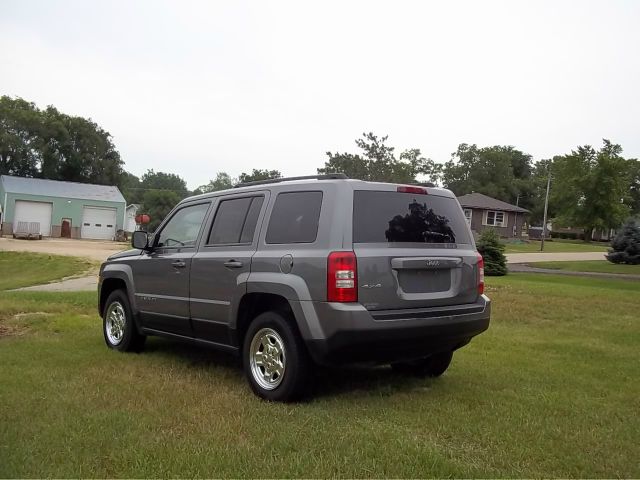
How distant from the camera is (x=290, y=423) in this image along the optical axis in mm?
4371

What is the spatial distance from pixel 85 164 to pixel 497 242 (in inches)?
2131

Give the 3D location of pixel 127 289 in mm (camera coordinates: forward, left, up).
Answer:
(6883, 2246, -578)

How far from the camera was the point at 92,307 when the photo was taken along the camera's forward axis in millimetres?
10953

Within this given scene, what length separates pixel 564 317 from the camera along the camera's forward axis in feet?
33.5

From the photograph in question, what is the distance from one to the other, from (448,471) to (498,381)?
243 centimetres

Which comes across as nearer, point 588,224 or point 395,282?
point 395,282

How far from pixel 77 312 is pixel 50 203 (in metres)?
47.0

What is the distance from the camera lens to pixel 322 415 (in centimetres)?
457

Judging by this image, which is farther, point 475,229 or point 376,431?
point 475,229

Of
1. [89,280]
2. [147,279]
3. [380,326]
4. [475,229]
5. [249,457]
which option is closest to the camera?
[249,457]

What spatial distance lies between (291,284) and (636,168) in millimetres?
82255

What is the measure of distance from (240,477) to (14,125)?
65.9 metres

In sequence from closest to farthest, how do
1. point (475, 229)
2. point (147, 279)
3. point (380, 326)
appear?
point (380, 326) < point (147, 279) < point (475, 229)

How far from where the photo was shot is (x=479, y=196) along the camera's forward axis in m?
59.3

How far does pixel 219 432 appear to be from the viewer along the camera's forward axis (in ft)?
13.6

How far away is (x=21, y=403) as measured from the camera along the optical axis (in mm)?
4766

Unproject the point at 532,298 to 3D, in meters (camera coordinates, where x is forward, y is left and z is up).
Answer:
(12.25, -4.41, -1.21)

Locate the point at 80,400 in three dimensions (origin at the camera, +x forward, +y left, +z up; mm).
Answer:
(4840, 1965, -1317)

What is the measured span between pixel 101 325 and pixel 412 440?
242 inches

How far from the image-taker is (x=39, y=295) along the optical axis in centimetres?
1312

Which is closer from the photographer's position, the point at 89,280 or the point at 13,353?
the point at 13,353

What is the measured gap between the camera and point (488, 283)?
16.5 m
